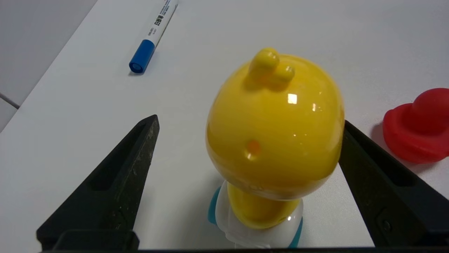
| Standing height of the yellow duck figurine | 11.5 cm |
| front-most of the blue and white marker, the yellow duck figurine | the yellow duck figurine |
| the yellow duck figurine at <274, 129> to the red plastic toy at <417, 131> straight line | 14.0 cm |
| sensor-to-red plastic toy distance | 14.9 cm |
